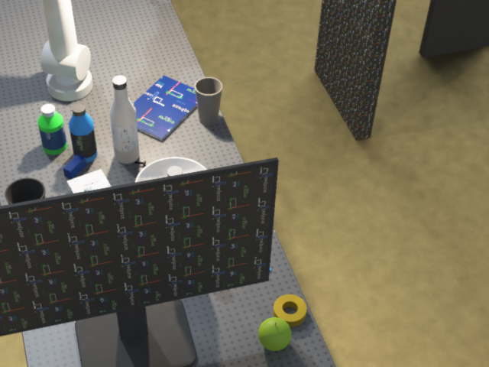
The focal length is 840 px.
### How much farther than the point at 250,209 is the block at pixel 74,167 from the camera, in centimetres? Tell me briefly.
About 49 cm further away.

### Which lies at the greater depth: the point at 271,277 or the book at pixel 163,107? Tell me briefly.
Probably the book at pixel 163,107.

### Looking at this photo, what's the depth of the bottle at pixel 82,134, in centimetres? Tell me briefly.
Estimated at 192 cm.

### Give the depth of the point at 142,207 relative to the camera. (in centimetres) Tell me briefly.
Its depth is about 137 cm.

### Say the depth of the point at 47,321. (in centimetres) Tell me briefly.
152 cm from the camera.

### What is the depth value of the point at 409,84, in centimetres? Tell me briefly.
It's 362 cm away.

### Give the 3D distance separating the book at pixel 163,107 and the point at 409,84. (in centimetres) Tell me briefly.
Approximately 178 cm.

